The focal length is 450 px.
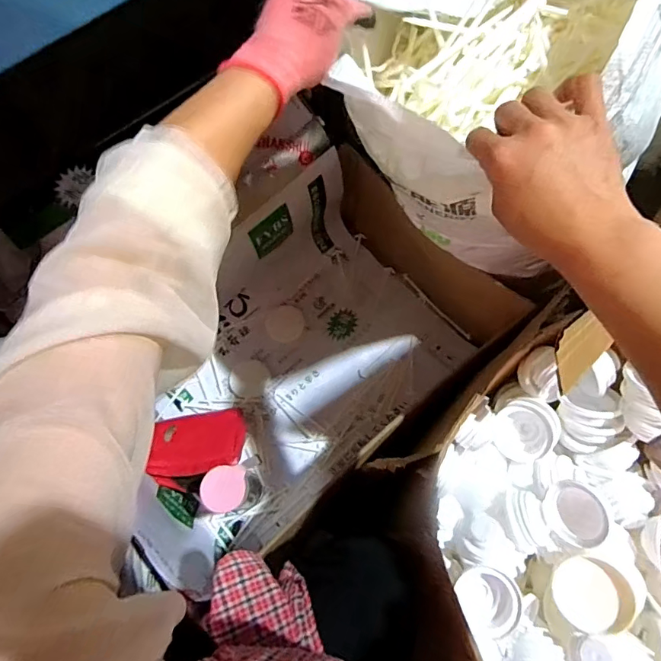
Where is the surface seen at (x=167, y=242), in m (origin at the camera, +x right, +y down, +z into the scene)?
(-0.111, -0.060, 0.307)

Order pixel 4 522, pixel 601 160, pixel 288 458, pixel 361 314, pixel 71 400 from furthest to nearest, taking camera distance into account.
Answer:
1. pixel 361 314
2. pixel 288 458
3. pixel 601 160
4. pixel 71 400
5. pixel 4 522

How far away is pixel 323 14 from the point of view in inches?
14.77

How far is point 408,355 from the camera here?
935 millimetres

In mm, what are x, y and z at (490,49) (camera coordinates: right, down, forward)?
(159, -281, 450)

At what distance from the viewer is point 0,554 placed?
0.587 feet

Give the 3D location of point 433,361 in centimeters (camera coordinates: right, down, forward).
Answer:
(21.2, 6.3, 92.5)

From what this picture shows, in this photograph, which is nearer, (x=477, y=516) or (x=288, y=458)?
(x=477, y=516)

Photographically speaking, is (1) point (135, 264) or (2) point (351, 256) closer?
(1) point (135, 264)

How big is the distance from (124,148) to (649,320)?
353 millimetres

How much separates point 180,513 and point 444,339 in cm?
60.5

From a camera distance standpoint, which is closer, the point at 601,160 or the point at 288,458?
the point at 601,160

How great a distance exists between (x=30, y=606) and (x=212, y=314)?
21.4 centimetres

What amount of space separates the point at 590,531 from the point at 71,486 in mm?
533

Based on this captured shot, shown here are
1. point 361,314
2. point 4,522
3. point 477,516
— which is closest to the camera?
point 4,522

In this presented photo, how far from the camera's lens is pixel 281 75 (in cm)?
36.2

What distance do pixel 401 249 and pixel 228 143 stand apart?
669 mm

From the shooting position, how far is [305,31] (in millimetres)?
370

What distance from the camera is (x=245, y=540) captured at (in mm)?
817

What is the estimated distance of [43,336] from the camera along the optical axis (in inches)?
9.76

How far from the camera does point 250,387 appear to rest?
0.904m

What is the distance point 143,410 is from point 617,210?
0.996 ft

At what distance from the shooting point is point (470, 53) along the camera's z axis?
45.0 cm
